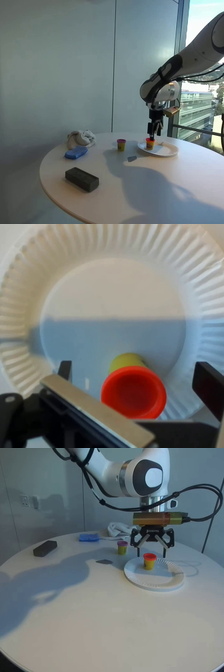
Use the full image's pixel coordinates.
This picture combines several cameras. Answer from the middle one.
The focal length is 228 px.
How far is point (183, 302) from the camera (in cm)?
20.4
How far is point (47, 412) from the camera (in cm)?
10.6
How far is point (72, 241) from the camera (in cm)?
19.0
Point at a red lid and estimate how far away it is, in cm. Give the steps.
Position in the image: (134, 395)
Edges: (109, 375), (163, 408)
Apparent span = sqrt((163 - 109)^2 + (408 - 375)^2) = 63 px
Real span ≈ 4.9 cm
Depth = focal length * real span / apparent span = 228 * 4.9 / 63 = 17.7 cm
